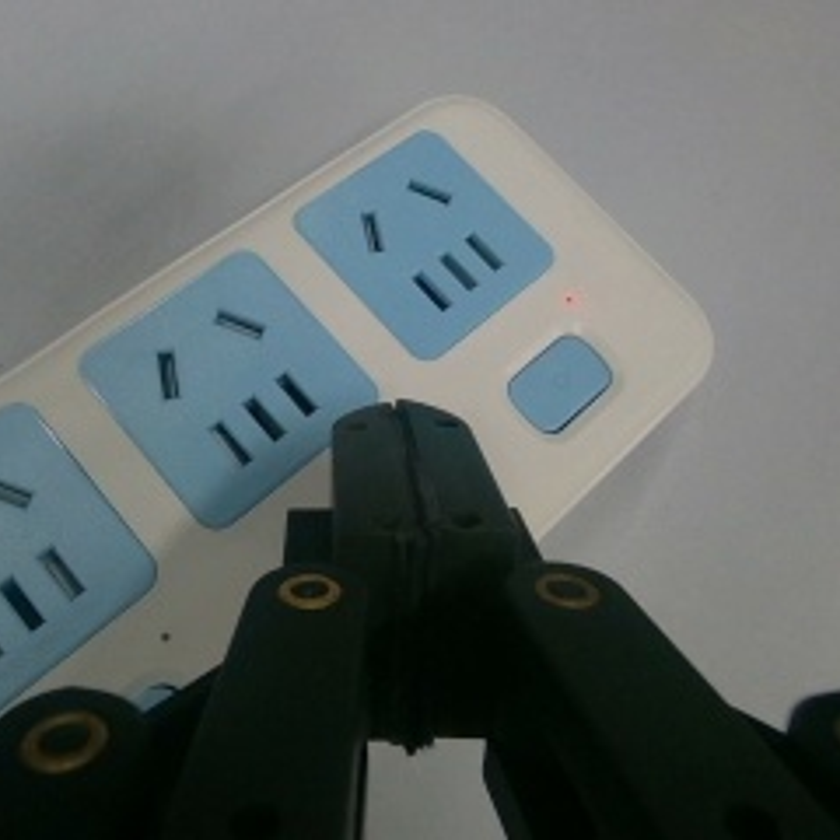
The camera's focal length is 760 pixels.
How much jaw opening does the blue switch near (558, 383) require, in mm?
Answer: About 11 mm
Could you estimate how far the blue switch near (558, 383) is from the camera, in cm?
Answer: About 12.4 cm
